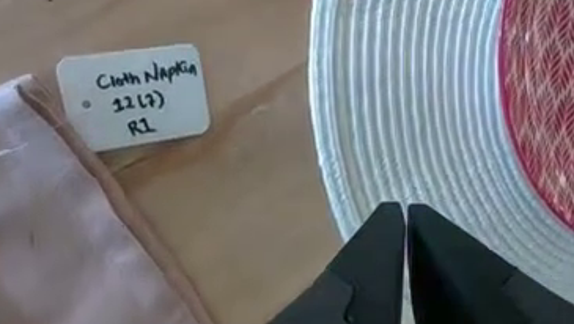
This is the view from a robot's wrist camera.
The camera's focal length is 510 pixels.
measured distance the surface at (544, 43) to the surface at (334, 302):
210 mm.
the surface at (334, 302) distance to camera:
64 mm.
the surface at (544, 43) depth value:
223 mm.
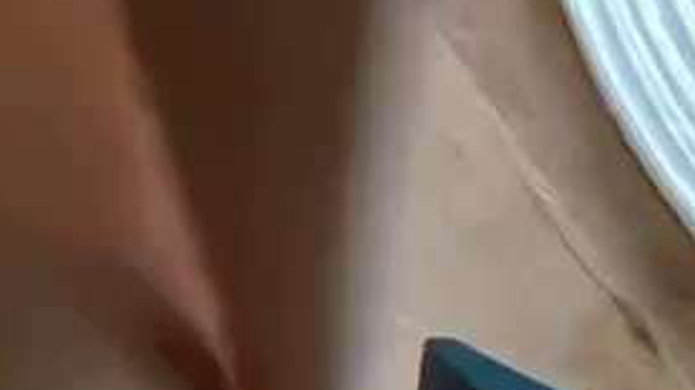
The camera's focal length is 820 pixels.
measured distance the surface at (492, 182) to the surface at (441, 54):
27 mm.
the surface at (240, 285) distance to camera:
174 mm.
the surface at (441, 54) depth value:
170 mm.
